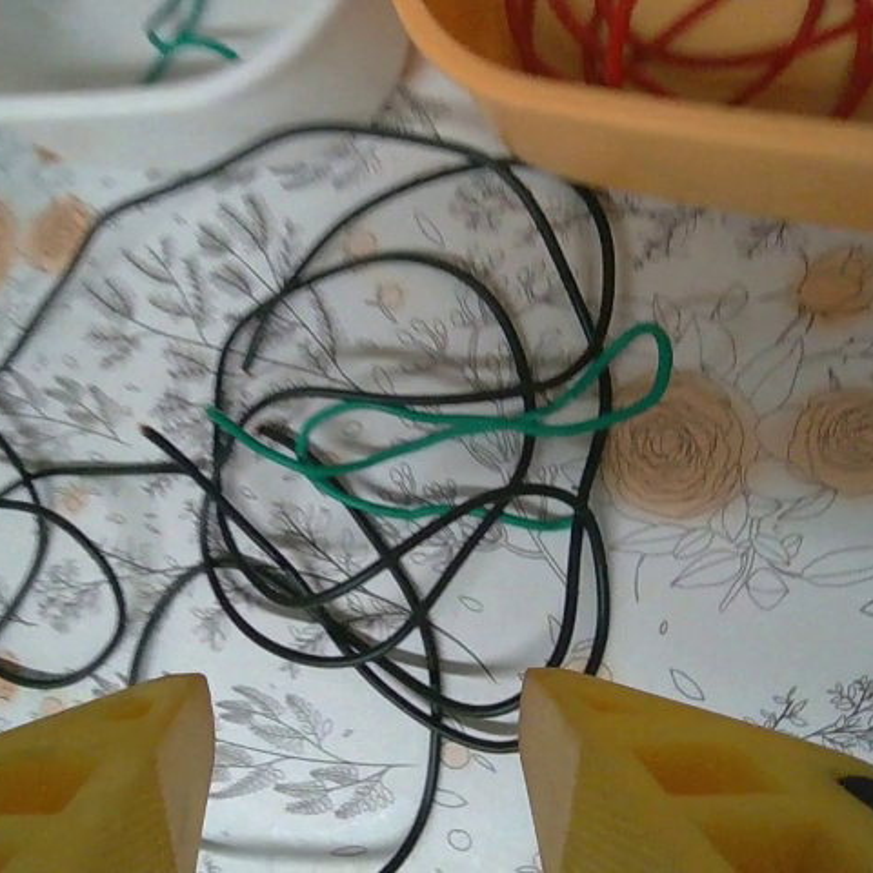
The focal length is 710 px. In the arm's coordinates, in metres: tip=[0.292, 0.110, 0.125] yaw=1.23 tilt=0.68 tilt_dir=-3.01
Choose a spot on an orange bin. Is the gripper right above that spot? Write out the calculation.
Orange bin: at (772, 155)
Where the gripper would land: (500, 622)
Error right in the picture ≈ 0.064 m
Error up in the picture ≈ 0.092 m
Picture right, in the arm's axes = (cos(yaw), sin(yaw)) = (cos(1.23), sin(1.23)) = (0.334, 0.942)
Picture up, in the arm's axes = (-sin(yaw), cos(yaw)) = (-0.942, 0.334)
Move = error right × picture right + error up × picture up = 0.064 × (0.334, 0.942) + 0.092 × (-0.942, 0.334) = (-0.065, 0.091) m
New position = tip + move = (0.292, 0.110) + (-0.065, 0.091) = (0.227, 0.201) m
Length of the move = √((-0.065)² + 0.091²) = 0.112 m
Lined up (within 0.02 m)? 0.112 ≥ 0.02, so no
